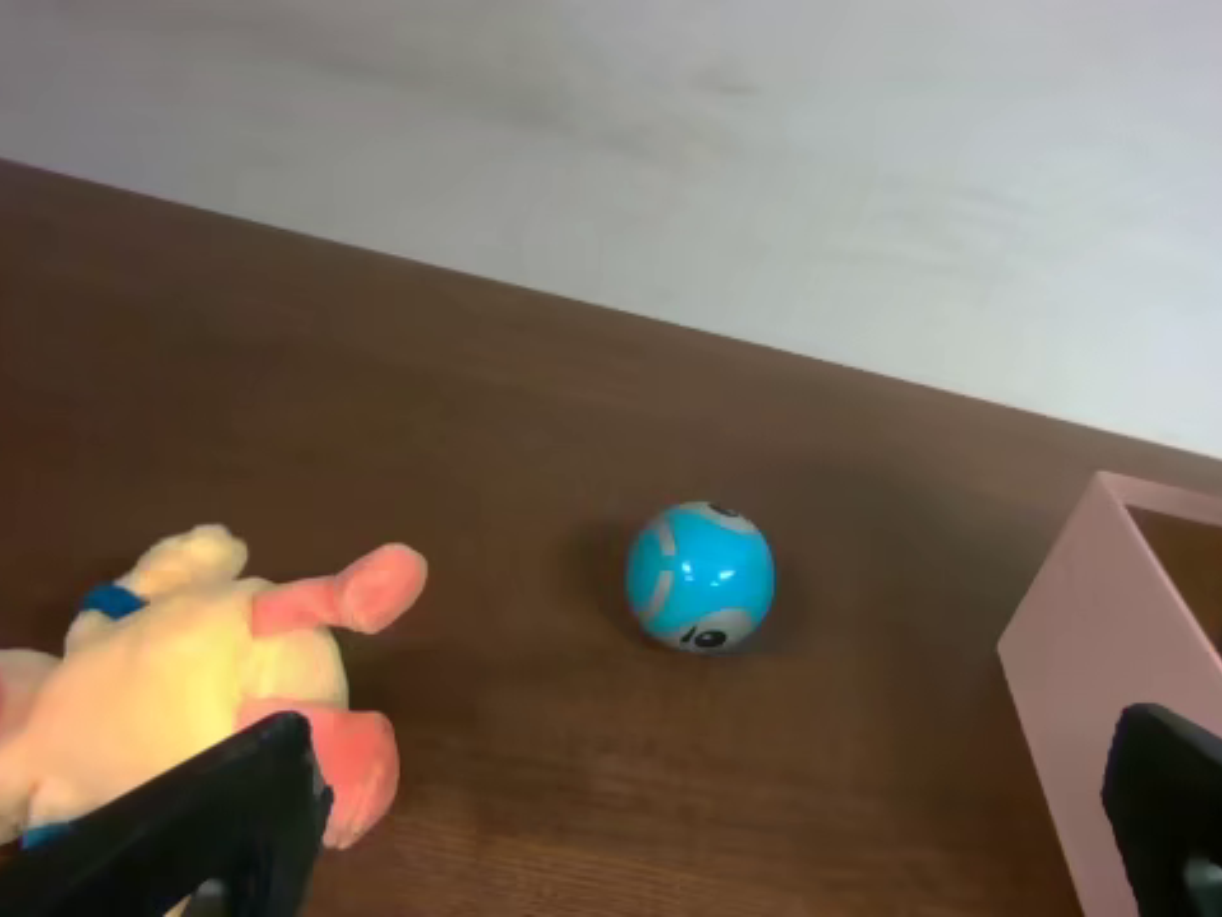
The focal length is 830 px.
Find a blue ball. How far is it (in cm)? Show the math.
Pixel: (701, 582)
Opposite edges: (700, 503), (700, 653)
Size in the image = 653 − 503 = 150 px
True size ≈ 5.8 cm
Depth = focal length × true size / size in the image = 830 × 5.8 / 150 = 32.1 cm
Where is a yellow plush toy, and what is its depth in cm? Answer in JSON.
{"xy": [44, 729], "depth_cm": 21.6}
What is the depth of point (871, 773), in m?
0.311
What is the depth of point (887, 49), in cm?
52.1
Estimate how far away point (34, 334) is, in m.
0.417
